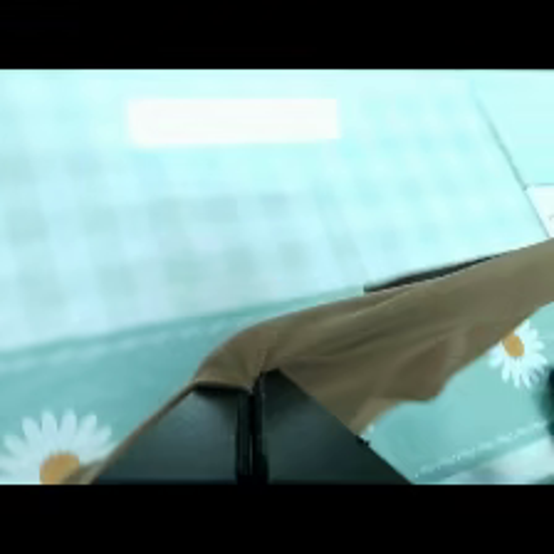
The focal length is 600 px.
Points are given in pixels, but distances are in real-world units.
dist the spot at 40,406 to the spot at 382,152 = 59.2 centimetres
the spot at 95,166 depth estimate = 68.6 centimetres
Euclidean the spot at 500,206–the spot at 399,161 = 19.0 centimetres
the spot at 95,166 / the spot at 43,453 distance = 32.5 centimetres
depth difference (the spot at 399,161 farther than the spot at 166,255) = 20.9 centimetres
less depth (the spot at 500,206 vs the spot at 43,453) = The spot at 43,453
